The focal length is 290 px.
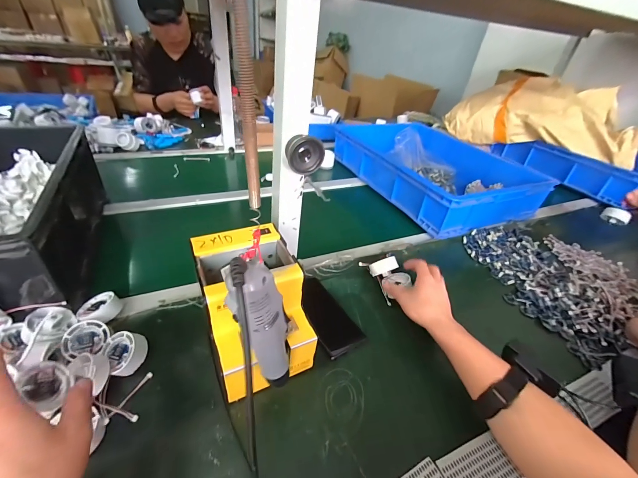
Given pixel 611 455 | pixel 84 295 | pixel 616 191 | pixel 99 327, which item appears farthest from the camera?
pixel 616 191

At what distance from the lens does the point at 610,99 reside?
1.06 m

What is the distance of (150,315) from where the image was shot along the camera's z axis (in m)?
0.46

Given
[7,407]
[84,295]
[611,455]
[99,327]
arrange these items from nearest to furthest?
[7,407]
[611,455]
[99,327]
[84,295]

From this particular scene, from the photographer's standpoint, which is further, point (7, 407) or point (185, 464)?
point (185, 464)

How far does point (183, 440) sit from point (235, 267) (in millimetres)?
283

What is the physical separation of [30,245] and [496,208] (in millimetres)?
919

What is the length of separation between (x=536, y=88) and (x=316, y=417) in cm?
147.6

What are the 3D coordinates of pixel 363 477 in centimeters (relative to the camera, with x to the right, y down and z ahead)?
(5.0, 27.0, 32.4)

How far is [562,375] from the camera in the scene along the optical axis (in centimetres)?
49.9

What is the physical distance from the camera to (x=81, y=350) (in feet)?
1.28

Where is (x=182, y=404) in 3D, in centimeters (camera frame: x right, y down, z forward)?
(-17.6, 21.4, 37.0)

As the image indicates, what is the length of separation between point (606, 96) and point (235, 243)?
1452 mm

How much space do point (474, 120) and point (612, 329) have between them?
3.083 feet

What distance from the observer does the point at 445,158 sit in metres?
1.06

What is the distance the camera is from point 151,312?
467mm

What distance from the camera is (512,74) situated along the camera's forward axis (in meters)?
1.75

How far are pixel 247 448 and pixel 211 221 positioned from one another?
0.97 meters

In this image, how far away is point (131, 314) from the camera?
1.535 ft

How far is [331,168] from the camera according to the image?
3.411 feet

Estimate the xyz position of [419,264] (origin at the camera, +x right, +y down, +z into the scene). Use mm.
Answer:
(179, 45, 510)

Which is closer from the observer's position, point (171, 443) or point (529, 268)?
point (171, 443)

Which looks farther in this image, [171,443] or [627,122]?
[627,122]
